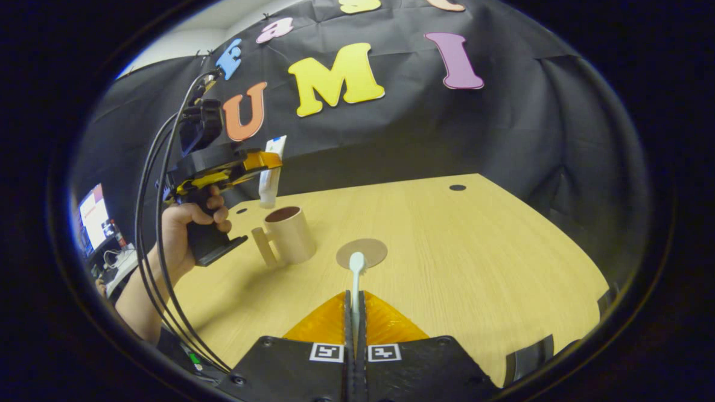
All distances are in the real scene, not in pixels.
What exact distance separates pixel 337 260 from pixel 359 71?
0.666 m

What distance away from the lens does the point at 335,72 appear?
553mm

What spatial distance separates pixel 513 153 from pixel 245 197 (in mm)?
1164

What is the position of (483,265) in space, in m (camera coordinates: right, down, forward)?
(0.180, 0.103, 0.219)

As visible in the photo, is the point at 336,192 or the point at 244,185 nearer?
the point at 336,192

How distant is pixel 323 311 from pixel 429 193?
477mm

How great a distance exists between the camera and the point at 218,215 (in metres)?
0.178

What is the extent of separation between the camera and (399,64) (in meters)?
0.480

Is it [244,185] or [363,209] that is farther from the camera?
[244,185]

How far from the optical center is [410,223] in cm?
38.6

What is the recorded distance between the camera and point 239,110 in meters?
0.714

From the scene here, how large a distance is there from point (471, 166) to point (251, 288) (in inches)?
28.43

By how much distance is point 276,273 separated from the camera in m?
0.298

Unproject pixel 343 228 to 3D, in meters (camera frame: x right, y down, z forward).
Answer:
(-0.032, 0.068, 0.419)

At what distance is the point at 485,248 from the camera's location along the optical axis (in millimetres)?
251

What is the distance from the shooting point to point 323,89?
59.1 cm

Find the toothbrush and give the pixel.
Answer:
[356,272]

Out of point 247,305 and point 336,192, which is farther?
point 336,192
